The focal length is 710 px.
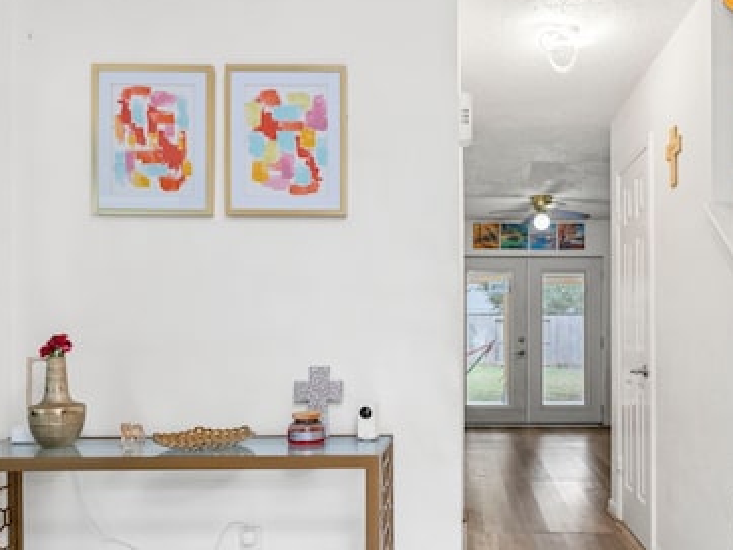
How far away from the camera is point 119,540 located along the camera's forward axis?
279 centimetres

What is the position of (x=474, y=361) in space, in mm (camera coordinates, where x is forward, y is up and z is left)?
(8353, -1033, -1290)

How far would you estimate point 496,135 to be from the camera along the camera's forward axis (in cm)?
489

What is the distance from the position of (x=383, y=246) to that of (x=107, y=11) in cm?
138

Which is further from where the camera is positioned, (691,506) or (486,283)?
(486,283)

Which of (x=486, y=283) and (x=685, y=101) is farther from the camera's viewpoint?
(x=486, y=283)

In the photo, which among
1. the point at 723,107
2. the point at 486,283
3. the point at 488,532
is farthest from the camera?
the point at 486,283

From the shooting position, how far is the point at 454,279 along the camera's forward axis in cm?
270

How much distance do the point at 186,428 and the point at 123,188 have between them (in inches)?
37.0

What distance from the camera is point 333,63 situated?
2.82 meters

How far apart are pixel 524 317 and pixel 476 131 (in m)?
3.95

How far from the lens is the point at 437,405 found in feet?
8.78

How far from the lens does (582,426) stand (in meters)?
8.06

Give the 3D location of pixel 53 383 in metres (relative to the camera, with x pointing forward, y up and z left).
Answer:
(2.56, -0.37, 1.04)

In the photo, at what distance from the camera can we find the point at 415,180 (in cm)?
274

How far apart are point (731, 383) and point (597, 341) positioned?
19.5ft

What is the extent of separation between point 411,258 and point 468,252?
18.6 feet

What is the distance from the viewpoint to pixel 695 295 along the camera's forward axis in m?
2.79

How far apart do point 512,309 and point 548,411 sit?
1299mm

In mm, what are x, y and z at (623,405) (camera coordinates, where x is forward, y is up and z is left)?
(4143, -797, -1564)

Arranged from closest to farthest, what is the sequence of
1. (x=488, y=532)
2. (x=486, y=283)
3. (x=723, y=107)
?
(x=723, y=107), (x=488, y=532), (x=486, y=283)

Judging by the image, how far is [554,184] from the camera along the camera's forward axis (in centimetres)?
636

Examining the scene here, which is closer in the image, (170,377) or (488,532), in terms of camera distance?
(170,377)
